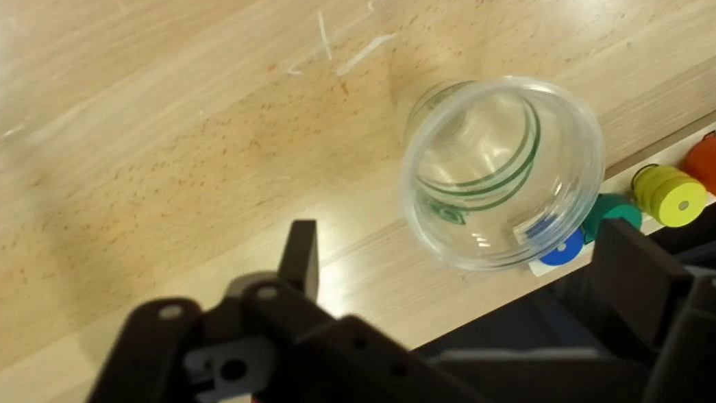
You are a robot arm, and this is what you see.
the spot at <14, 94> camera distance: 295 millimeters
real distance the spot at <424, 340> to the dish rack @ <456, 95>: not in frame
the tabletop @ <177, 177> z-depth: 328 millimeters
